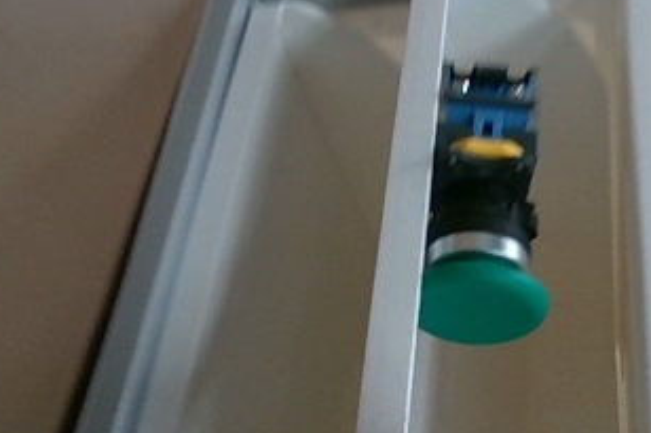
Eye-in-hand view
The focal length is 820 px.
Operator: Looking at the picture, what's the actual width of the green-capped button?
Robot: 3.2 centimeters.
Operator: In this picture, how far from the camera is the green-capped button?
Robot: 20.4 centimeters.
